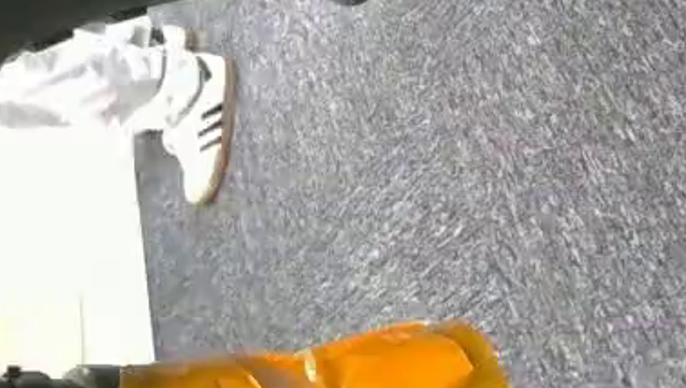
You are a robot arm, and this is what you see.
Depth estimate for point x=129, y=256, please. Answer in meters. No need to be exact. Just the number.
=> 1.6
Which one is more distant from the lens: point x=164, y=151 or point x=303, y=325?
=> point x=164, y=151
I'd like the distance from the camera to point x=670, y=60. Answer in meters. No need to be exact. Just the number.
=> 0.7
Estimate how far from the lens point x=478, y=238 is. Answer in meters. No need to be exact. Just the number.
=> 0.9
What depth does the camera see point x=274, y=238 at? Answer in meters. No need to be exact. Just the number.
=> 1.2
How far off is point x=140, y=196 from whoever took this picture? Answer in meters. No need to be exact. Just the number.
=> 1.7
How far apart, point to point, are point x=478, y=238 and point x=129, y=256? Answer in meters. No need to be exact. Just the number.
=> 0.9
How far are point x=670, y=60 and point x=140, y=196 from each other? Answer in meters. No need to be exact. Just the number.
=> 1.2
